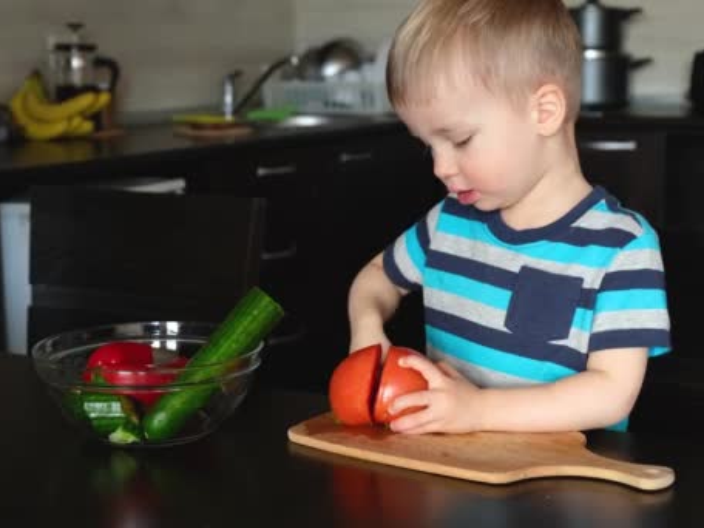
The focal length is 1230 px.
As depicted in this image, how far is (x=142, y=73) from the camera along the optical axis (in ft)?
12.0

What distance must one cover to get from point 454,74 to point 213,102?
292 centimetres

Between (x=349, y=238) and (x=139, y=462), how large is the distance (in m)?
2.46

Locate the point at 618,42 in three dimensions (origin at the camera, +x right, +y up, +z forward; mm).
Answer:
(826, 688, 3844)

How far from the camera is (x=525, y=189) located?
1204 millimetres

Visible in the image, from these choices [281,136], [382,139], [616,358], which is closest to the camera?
[616,358]

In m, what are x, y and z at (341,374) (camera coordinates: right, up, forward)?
(-0.01, -0.09, 1.02)

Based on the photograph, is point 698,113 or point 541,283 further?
point 698,113

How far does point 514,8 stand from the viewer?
1163 millimetres

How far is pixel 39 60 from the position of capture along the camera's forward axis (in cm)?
325

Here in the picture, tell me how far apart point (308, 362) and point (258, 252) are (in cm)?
181

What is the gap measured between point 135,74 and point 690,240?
263 centimetres

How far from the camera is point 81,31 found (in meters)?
3.37

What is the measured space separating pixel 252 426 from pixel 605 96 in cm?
299

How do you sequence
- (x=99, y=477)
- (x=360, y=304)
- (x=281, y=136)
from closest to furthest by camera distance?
(x=99, y=477)
(x=360, y=304)
(x=281, y=136)

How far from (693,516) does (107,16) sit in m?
2.93

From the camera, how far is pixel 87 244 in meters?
1.60

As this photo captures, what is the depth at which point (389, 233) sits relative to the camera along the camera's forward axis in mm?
3629

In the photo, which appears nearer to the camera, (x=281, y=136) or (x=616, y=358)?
(x=616, y=358)

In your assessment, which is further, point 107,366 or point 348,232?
point 348,232

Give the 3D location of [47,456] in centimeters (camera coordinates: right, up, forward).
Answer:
(-24, -15, 94)

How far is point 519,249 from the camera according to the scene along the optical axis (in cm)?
126

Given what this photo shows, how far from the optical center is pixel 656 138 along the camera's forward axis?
3456 mm
